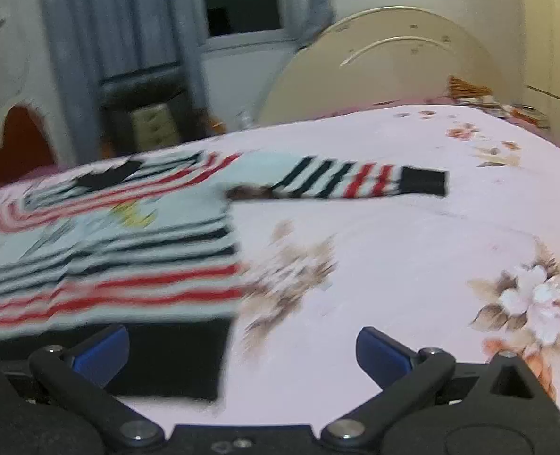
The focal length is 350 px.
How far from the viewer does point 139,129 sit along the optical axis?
151.9cm

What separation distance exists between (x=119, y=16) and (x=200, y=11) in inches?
17.16

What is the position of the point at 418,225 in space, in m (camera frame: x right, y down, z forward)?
(0.173, -0.004, 0.418)

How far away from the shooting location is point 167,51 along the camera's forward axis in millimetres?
1558

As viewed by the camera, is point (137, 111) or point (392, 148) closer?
point (392, 148)

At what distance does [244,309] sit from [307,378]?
0.10m

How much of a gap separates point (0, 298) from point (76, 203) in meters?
0.25

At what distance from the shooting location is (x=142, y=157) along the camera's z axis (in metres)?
0.70

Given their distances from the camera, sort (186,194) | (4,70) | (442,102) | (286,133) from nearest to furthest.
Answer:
(186,194) → (286,133) → (4,70) → (442,102)

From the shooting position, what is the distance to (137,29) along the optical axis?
1453 mm

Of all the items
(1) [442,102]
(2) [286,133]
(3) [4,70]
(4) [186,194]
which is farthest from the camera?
(1) [442,102]

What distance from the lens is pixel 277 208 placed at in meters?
0.48

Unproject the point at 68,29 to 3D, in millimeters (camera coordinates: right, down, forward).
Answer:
(-1032, -1025, 1331)

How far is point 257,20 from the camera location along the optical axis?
174.8 centimetres

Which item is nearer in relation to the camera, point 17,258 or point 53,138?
point 17,258

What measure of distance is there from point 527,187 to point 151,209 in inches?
23.45

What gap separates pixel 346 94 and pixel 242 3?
0.80 m

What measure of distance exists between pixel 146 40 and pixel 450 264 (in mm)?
1712

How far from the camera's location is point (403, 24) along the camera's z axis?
1.78 metres

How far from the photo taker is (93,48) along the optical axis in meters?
1.42

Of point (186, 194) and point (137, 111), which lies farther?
point (137, 111)

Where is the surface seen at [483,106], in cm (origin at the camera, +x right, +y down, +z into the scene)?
(132.6, -78.9, 190.5)

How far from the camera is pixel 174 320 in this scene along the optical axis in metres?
0.31
